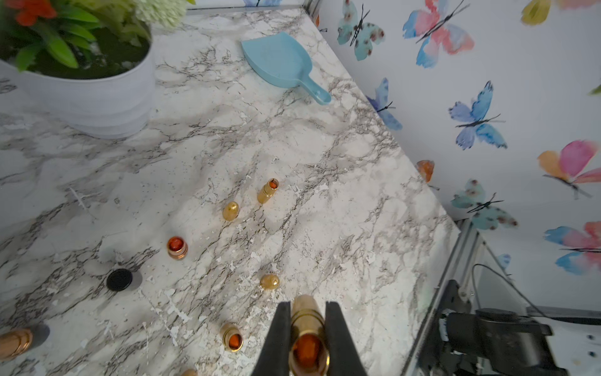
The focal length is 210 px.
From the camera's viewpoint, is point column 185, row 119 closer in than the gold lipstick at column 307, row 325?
No

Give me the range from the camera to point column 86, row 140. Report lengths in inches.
10.2 inches

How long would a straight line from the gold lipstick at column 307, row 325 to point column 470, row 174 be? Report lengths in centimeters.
64.3 centimeters

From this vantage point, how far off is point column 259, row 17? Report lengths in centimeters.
47.1 centimeters

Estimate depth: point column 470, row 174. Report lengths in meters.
0.546 meters

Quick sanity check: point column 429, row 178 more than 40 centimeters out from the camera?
Yes

